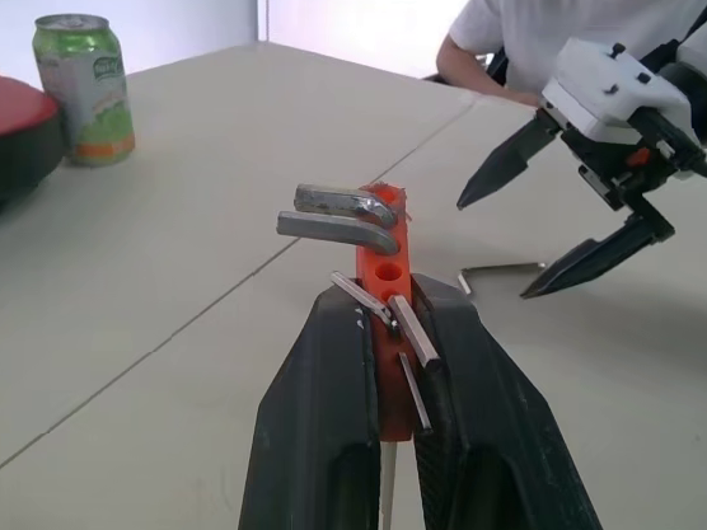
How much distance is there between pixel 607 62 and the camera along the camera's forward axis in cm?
22.3

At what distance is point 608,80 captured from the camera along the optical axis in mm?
220

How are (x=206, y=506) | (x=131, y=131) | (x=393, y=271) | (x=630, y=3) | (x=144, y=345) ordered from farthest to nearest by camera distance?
(x=630, y=3) → (x=131, y=131) → (x=144, y=345) → (x=206, y=506) → (x=393, y=271)

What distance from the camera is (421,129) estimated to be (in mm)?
548

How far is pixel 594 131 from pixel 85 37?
0.361 metres

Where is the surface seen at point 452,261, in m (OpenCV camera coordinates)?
(0.066, -0.003, 0.342)

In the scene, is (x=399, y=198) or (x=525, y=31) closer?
(x=399, y=198)

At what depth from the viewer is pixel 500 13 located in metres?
0.853

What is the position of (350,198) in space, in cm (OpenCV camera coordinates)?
(-0.1, -1.1, 8.6)

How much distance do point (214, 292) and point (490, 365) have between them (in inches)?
9.99

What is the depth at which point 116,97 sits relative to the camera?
40.0 cm

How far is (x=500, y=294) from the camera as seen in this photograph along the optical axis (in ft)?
1.041

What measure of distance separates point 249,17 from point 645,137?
99.2cm

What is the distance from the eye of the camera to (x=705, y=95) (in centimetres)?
24.3

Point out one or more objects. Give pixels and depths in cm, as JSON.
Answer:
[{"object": "key", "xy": [502, 270], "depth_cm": 33.8}, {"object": "white shirt", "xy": [602, 10], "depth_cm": 80.7}, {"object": "holder", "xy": [384, 273], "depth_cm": 9.1}]

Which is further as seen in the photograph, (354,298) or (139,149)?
(139,149)

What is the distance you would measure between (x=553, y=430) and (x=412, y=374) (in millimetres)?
20

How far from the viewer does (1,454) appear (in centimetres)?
20.5
